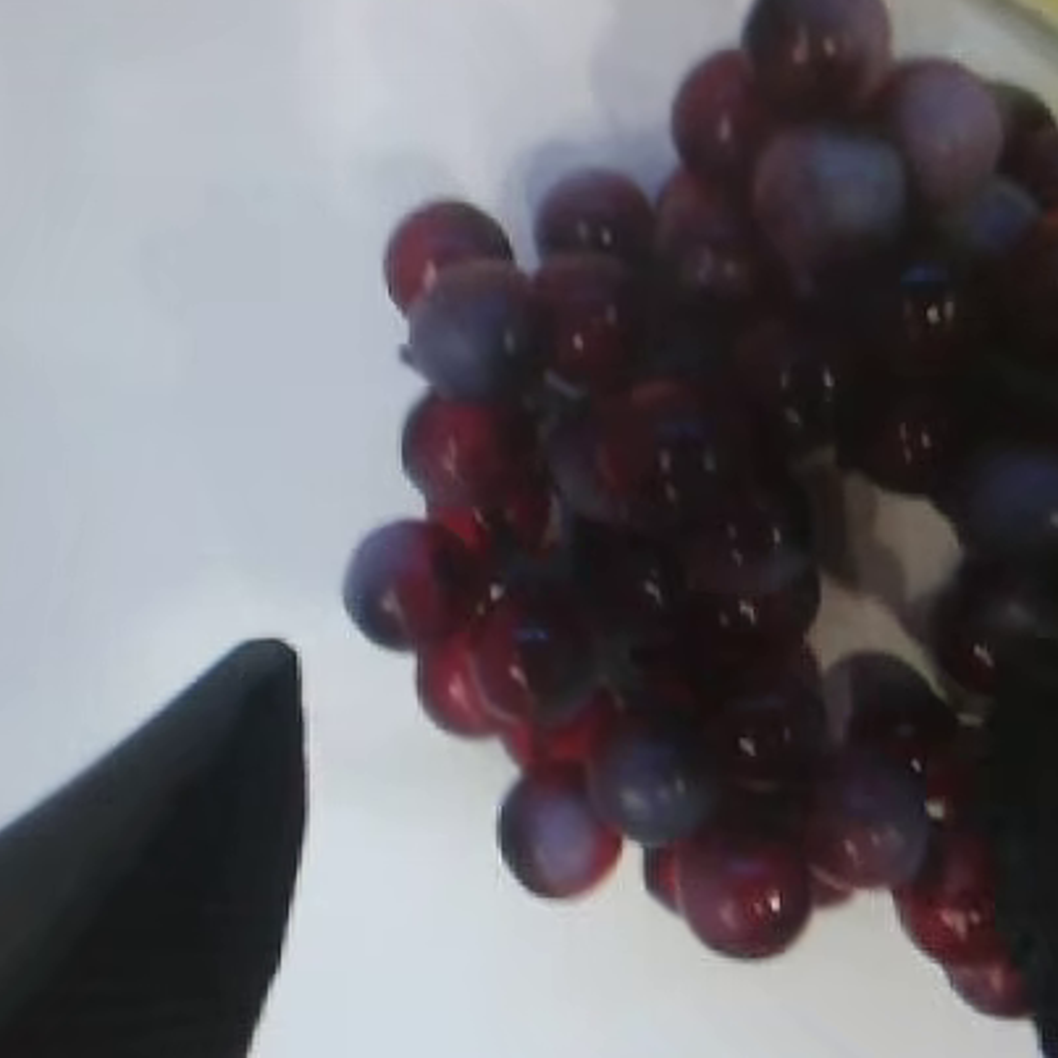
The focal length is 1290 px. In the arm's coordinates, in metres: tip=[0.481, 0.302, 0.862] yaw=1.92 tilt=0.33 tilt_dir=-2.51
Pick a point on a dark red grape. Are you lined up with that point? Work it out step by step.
Dark red grape: at (775, 531)
Where the gripper would land: (674, 600)
Error right in the image ≈ 0.013 m
Error up in the image ≈ 0.012 m
Image right, in the arm's axes = (cos(yaw), sin(yaw)) = (cos(1.92), sin(1.92)) = (-0.342, 0.940)
Image up, in the arm's axes = (-sin(yaw), cos(yaw)) = (-0.940, -0.342)
Move = error right * image right + error up * image up = 0.013 * (-0.342, 0.940) + 0.012 * (-0.940, -0.342) = (-0.016, 0.008) m
New position = tip + move = (0.481, 0.302) + (-0.016, 0.008) = (0.465, 0.310) m
Length of the move = sqrt((-0.016)^2 + 0.008^2) = 0.018 m
Lined up (within 0.02 m)? 0.018 < 0.02, so yes
